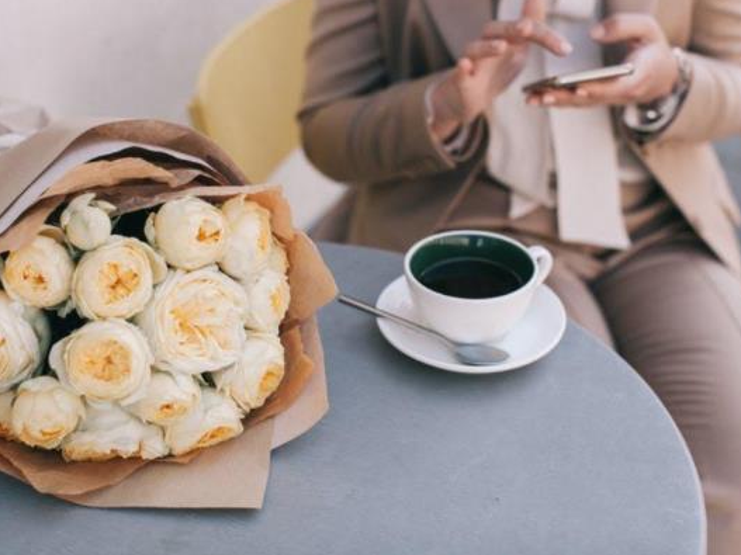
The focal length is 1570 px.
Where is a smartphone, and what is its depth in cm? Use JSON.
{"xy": [580, 77], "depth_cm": 152.4}
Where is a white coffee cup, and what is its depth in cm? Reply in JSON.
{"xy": [475, 308], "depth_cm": 129.1}
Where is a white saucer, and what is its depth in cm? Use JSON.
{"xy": [512, 343], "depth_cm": 133.8}
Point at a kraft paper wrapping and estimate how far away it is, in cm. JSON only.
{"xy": [128, 194], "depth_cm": 121.6}
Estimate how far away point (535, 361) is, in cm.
132.3
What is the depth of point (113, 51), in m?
1.852
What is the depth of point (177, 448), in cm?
120.8
